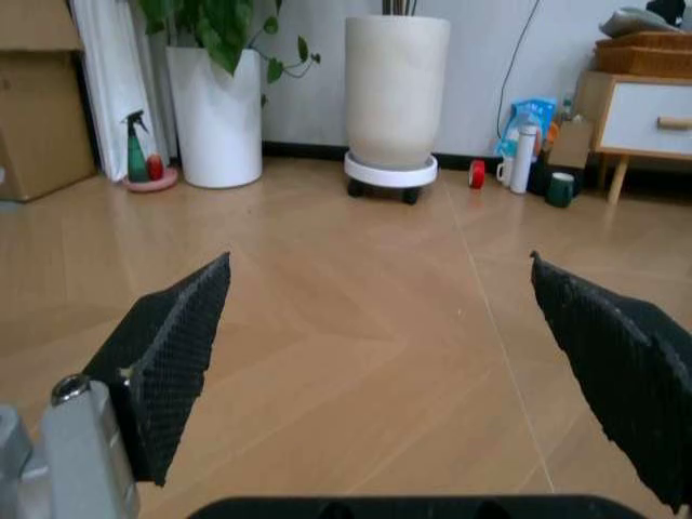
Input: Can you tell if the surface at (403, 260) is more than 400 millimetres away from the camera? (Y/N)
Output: Y.
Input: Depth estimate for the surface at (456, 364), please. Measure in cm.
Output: Approximately 71.7 centimetres.
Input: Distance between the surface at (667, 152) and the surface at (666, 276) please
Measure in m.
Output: Approximately 0.579 metres.
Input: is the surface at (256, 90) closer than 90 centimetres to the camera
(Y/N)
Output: N.
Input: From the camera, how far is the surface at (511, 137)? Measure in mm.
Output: Approximately 1618 millimetres.
